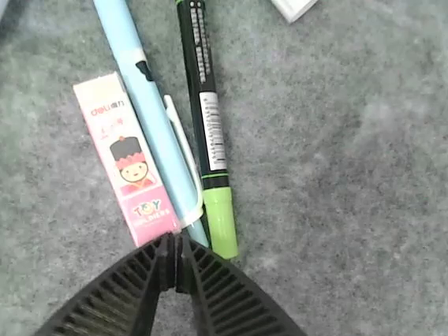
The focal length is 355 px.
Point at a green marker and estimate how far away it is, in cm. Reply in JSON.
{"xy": [207, 138], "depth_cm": 12.8}
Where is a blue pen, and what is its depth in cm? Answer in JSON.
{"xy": [150, 110], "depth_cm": 12.8}
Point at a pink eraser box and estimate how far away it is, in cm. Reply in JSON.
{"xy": [125, 167], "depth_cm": 12.0}
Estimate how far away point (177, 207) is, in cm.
12.8
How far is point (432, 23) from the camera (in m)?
0.153
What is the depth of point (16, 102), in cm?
13.1
